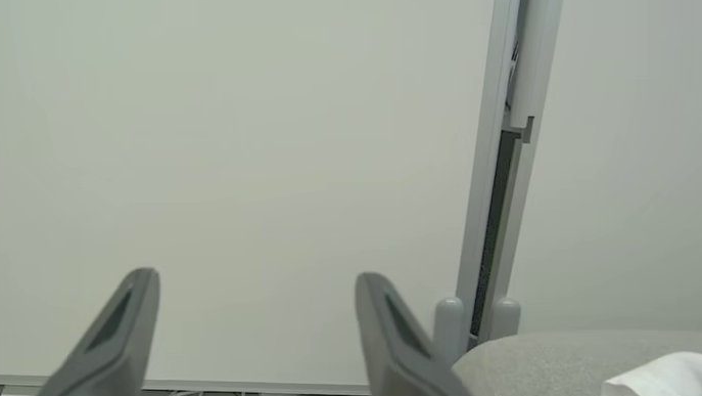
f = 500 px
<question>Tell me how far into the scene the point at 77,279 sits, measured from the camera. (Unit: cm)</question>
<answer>71</answer>
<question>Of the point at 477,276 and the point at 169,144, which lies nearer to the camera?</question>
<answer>point at 169,144</answer>
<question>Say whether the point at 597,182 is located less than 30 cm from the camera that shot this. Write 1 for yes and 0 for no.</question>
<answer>0</answer>
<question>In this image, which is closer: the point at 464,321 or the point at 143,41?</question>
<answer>point at 143,41</answer>
